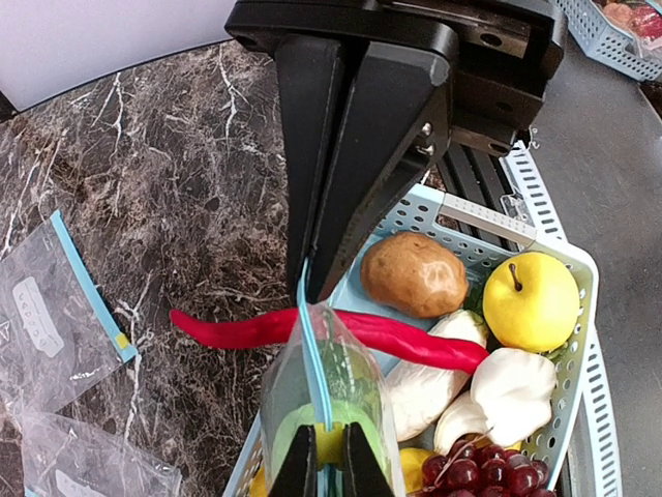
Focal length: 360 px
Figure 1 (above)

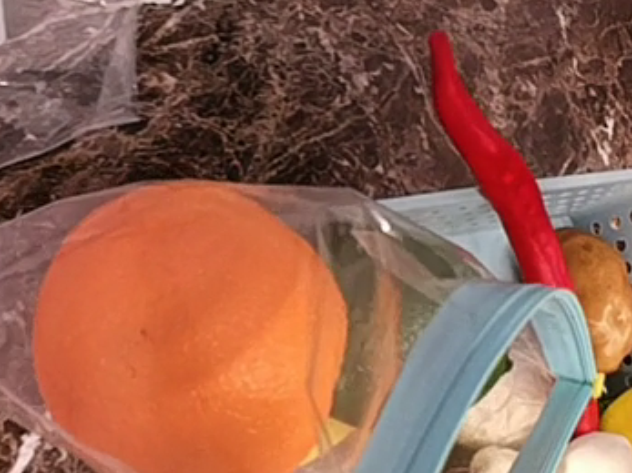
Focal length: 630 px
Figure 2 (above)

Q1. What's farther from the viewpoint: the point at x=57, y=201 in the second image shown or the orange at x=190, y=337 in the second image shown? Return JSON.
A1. {"answer": "point at x=57, y=201 in the second image shown"}

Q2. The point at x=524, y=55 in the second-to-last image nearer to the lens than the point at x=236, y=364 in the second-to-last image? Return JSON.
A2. {"answer": true}

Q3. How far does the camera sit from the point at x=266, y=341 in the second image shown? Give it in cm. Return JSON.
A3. {"answer_cm": 10.8}

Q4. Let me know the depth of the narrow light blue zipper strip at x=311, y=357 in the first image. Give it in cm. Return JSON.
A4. {"answer_cm": 10.6}

